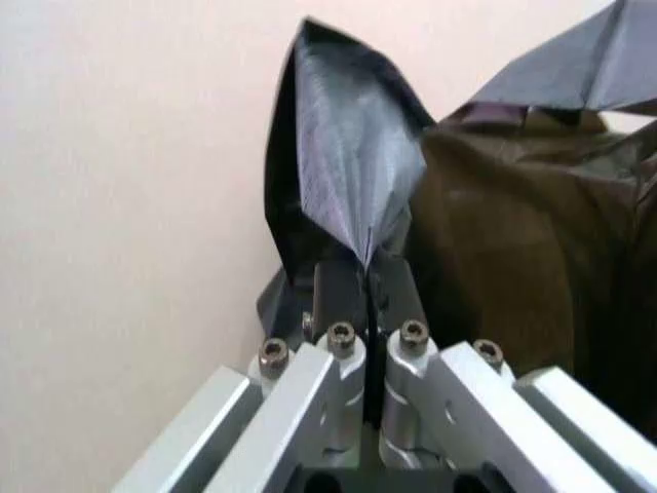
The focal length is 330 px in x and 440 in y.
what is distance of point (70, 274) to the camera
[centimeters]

32.1 cm.

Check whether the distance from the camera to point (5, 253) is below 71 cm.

Yes.

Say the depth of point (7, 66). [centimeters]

29.2 cm.

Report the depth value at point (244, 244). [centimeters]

39.1 cm.

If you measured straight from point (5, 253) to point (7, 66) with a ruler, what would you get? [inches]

4.9 in.

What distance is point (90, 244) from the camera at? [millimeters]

327 mm.

